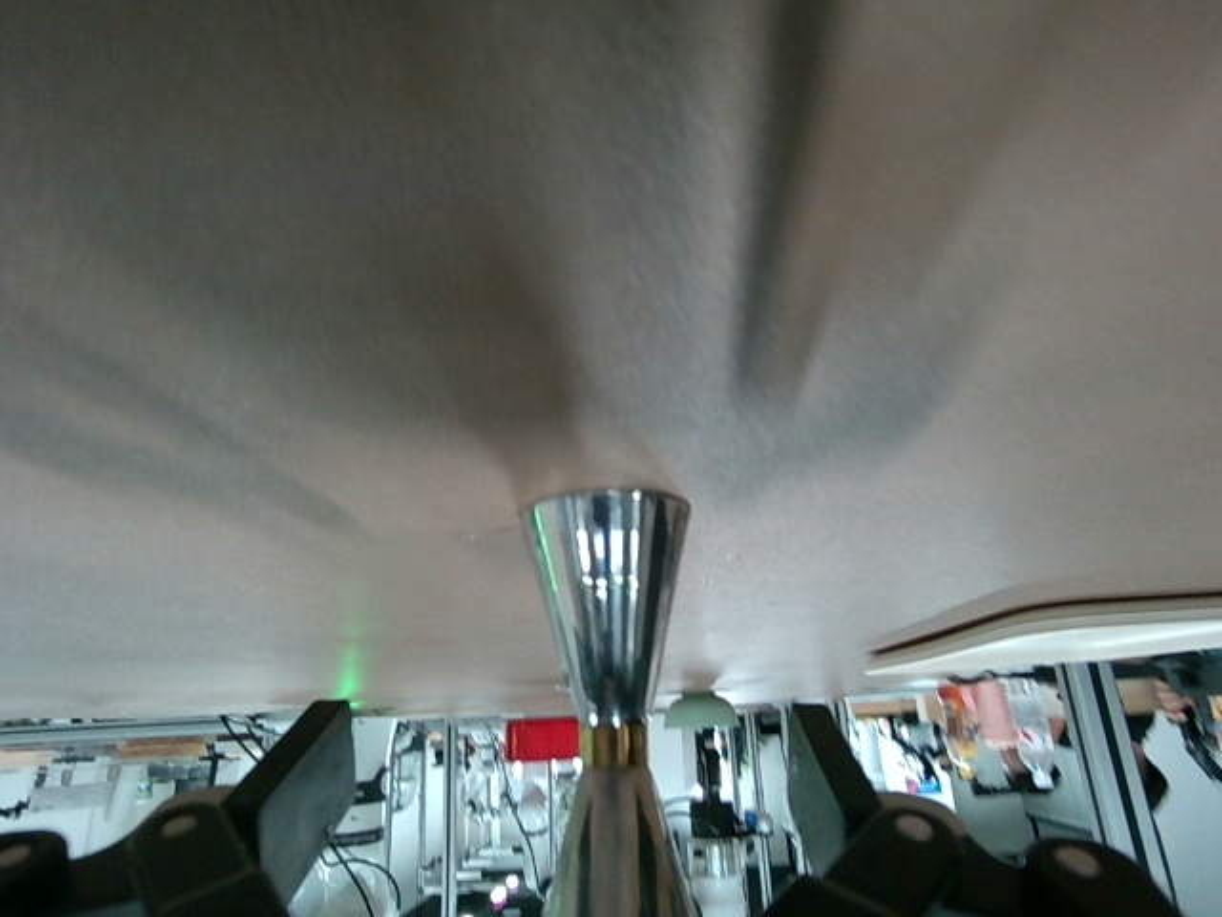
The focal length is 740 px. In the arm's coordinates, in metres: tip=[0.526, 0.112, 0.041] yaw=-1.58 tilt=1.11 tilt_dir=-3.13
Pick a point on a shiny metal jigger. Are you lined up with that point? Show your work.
Shiny metal jigger: at (608, 581)
Going straight down, the gripper lands at: (570, 746)
Offset right in the image ≈ 0.011 m
Offset up in the image ≈ 0.013 m
Image right, in the arm's axes = (cos(yaw), sin(yaw)) = (cos(-1.58), sin(-1.58)) = (-0.009, -1.000)
Image up, in the arm's axes = (-sin(yaw), cos(yaw)) = (1.000, -0.009)
Move = offset right × image right + offset up × image up = 0.011 × (-0.009, -1.000) + 0.013 × (1.000, -0.009) = (0.013, -0.011) m
Target = tip + move = (0.526, 0.112) + (0.013, -0.011) = (0.539, 0.101) m
Distance to move = √(0.013² + (-0.011)²) = 0.017 m
Lined up (within 0.02 m)? 0.017 < 0.02, so yes
